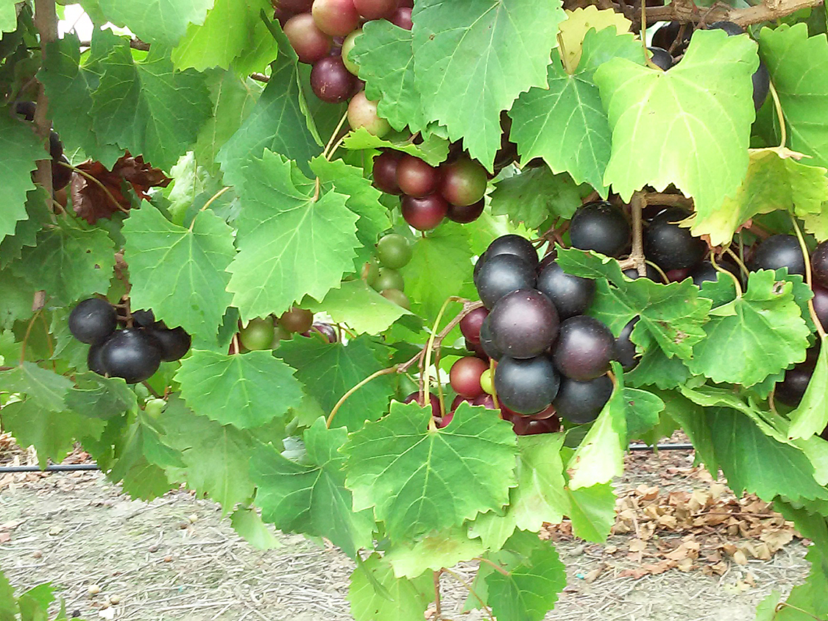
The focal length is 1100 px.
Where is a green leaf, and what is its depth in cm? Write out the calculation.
Pixel: (683, 121)
Edges: (625, 198), (734, 37)
Apparent size = sqrt((734 - 625)**2 + (198 - 37)**2) = 194 px
Actual size ~ 6.9 cm
Distance = focal length * actual size / apparent size = 1100 * 6.9 / 194 = 39.1 cm
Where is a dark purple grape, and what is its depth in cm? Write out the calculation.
Pixel: (522, 323)
Edges: (487, 332), (558, 314)
Apparent size = sqrt((558 - 487)**2 + (332 - 314)**2) = 73 px
Actual size ~ 2.6 cm
Distance = focal length * actual size / apparent size = 1100 * 2.6 / 73 = 39.2 cm
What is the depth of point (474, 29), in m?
0.41
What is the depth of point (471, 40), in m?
0.41
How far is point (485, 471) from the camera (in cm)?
41.1
